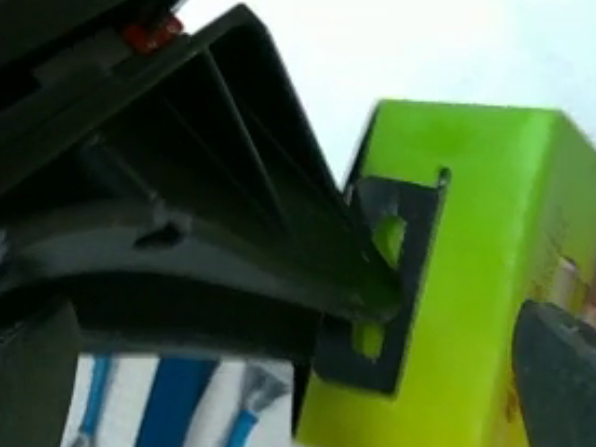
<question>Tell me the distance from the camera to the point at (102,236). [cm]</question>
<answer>~14.4 cm.</answer>
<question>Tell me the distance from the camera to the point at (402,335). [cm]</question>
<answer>~21.0 cm.</answer>
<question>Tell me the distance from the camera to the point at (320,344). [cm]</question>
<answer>~21.9 cm.</answer>
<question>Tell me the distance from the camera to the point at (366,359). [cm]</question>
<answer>~21.4 cm.</answer>
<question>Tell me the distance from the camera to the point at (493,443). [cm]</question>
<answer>~19.7 cm.</answer>
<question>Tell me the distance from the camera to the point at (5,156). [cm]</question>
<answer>~12.9 cm.</answer>
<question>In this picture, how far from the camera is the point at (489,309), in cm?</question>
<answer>~19.9 cm.</answer>
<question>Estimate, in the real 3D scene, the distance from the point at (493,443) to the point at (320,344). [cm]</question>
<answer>~4.9 cm.</answer>
